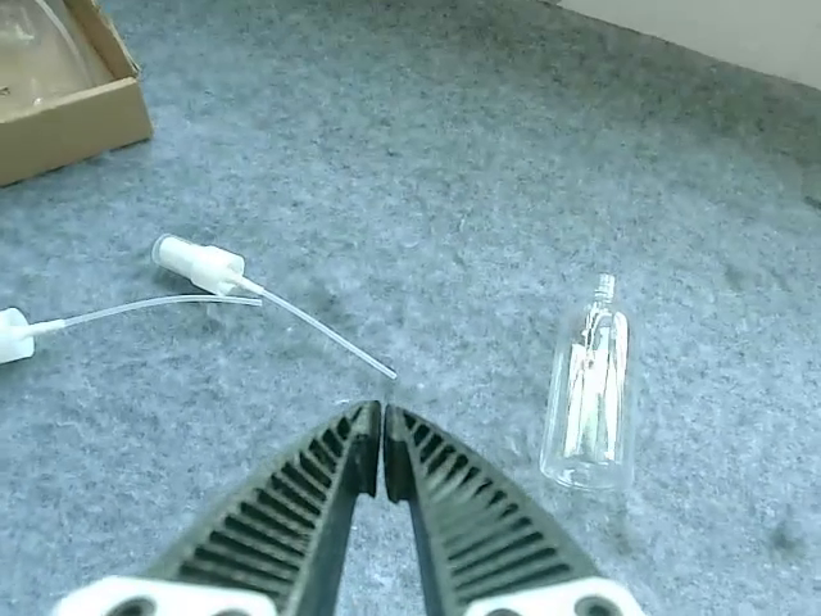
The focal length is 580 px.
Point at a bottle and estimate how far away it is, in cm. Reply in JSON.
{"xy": [588, 439], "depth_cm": 29.1}
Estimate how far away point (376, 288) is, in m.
0.32
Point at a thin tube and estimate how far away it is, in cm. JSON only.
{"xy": [152, 302], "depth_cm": 29.0}
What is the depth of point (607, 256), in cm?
35.5
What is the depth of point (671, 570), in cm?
27.0
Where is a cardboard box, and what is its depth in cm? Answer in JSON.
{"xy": [49, 135], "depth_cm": 29.5}
